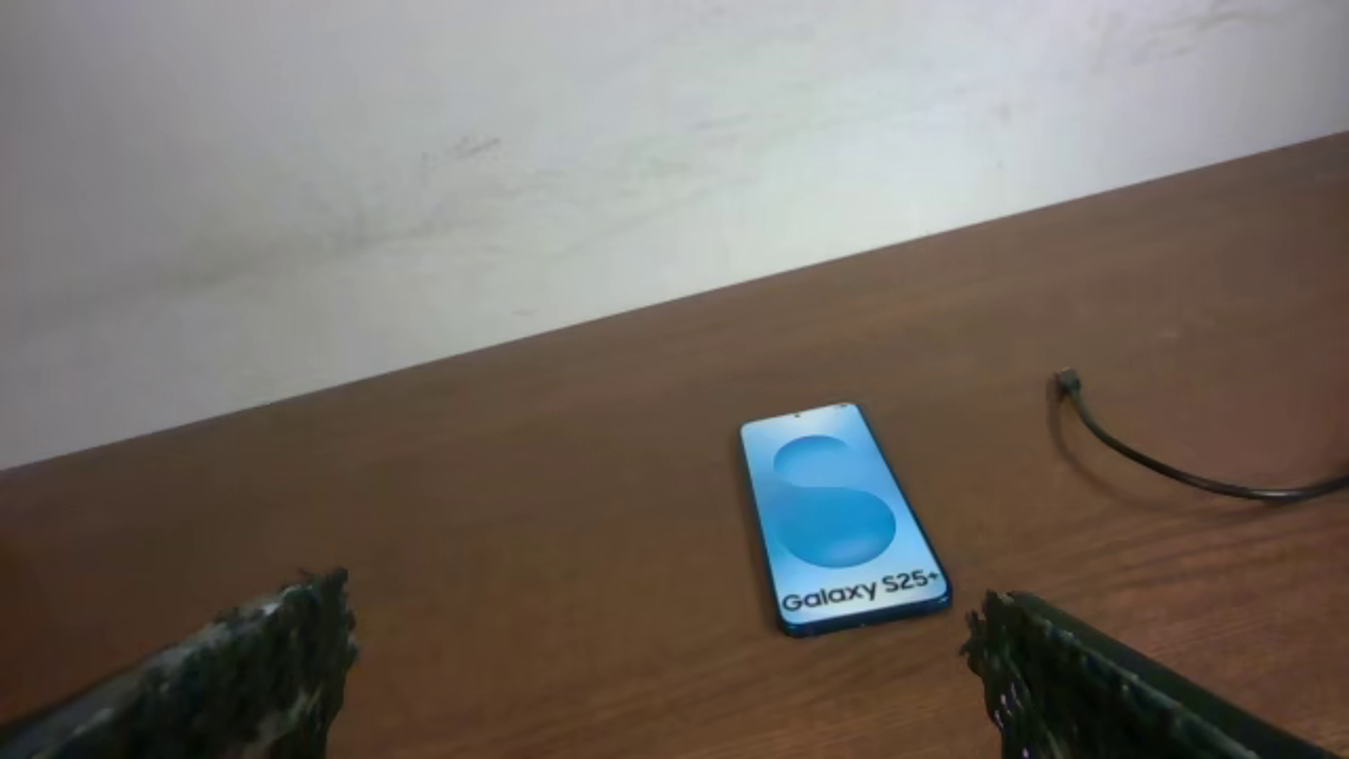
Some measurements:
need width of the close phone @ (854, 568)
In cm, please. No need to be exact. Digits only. 7
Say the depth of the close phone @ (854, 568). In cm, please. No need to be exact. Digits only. 31
